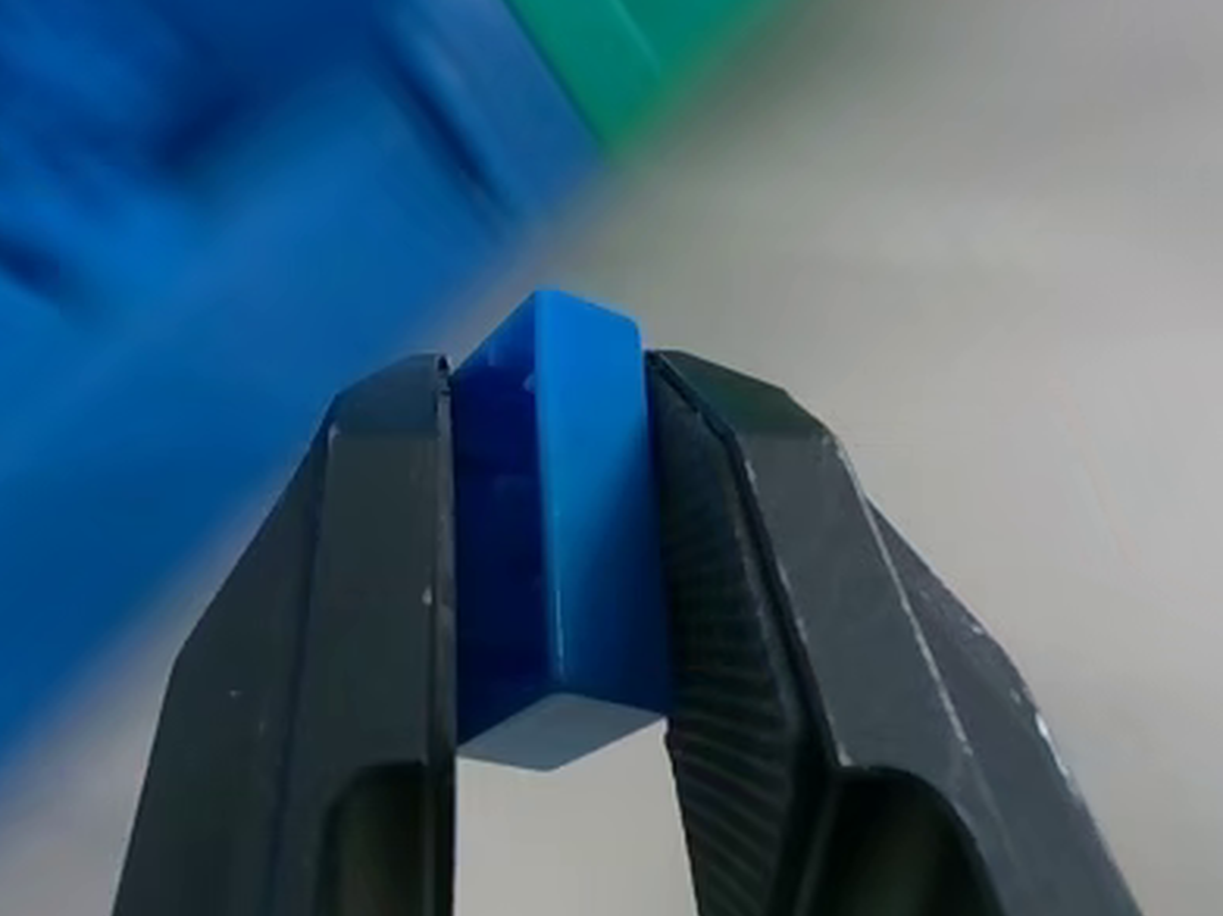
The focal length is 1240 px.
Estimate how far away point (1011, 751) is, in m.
0.060
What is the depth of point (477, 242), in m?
0.147
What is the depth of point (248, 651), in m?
0.065
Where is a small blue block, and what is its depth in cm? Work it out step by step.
Location: (548, 520)
Opposite edges: (555, 291), (564, 763)
Size in pixels = sqrt((564 - 555)^2 + (763 - 291)^2) = 472 px
True size: about 3.3 cm
Distance = focal length * true size / size in pixels = 1240 * 3.3 / 472 = 8.7 cm
